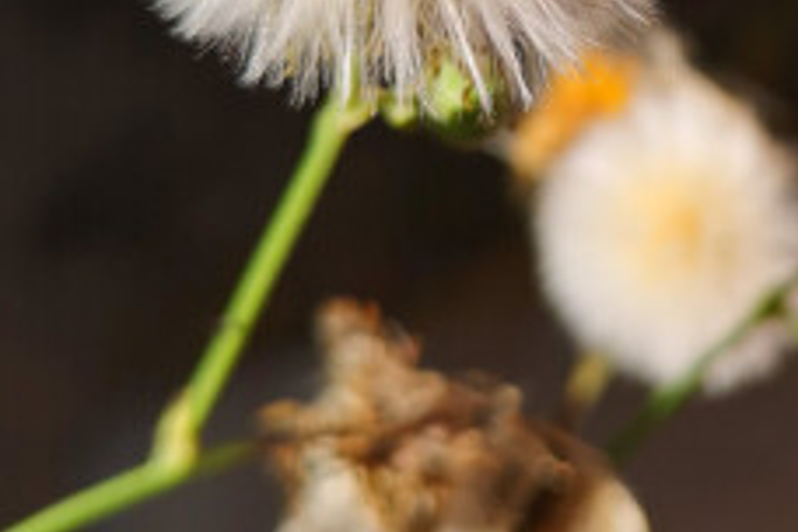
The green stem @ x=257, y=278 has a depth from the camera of 11.2 centimeters.
